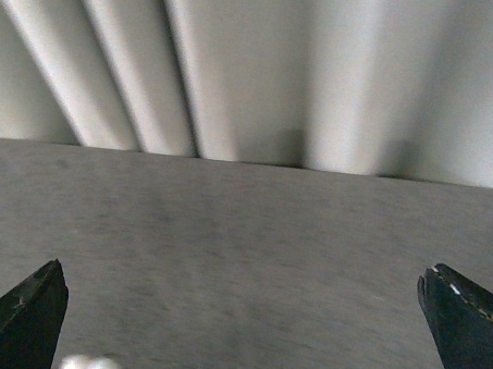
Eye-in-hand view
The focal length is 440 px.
Query: how much further forward from the jaw tips to the pink pen at pixel (73,368)
[a] 2.7 centimeters
[b] 5.6 centimeters
[c] 24.9 centimeters
[d] 11.8 centimeters
Result: b
Query: If the end effector should aim straight at the pink pen at pixel (73,368), what in-plane move is needed?
[a] 6.9 centimeters to the right; 11.1 centimeters down
[b] 6.9 centimeters to the left; 11.1 centimeters up
[c] 6.9 centimeters to the left; 11.1 centimeters down
[d] 6.9 centimeters to the right; 11.1 centimeters up
Result: c
